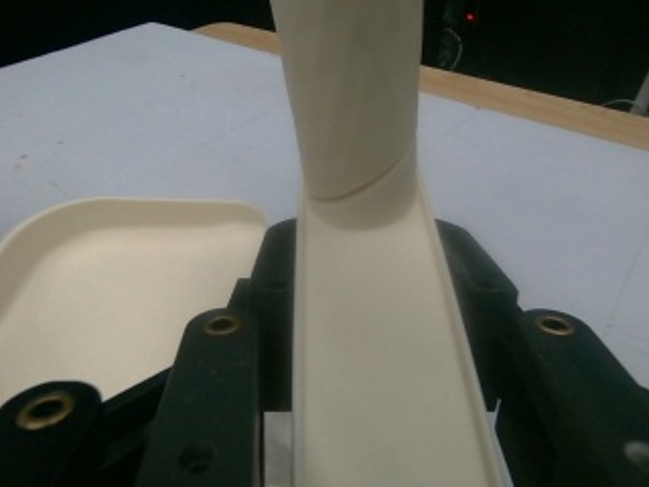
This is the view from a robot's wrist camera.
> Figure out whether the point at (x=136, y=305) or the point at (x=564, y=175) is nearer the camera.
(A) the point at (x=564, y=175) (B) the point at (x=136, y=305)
B
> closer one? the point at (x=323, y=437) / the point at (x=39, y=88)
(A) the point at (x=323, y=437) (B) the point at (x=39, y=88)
A
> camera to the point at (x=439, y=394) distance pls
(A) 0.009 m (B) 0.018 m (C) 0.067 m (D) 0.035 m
C
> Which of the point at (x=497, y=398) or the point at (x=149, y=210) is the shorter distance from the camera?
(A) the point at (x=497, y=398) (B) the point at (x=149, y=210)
A
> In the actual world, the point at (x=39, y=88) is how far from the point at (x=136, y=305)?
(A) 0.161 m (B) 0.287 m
B
